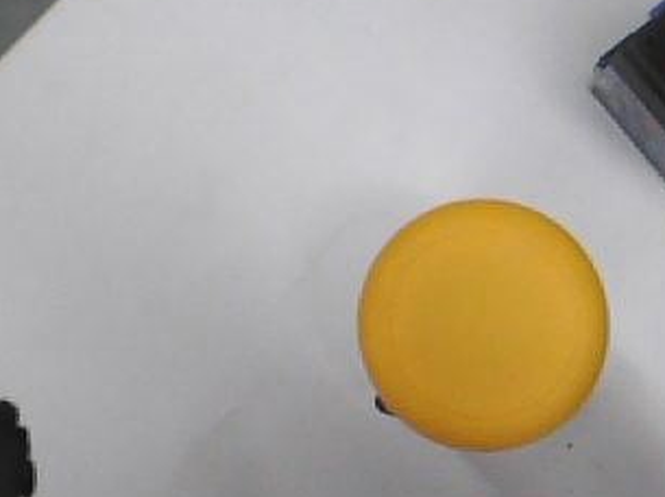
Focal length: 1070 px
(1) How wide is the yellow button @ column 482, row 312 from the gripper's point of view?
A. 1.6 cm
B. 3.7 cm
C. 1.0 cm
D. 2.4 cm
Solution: B
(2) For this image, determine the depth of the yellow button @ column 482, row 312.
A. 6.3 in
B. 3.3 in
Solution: A
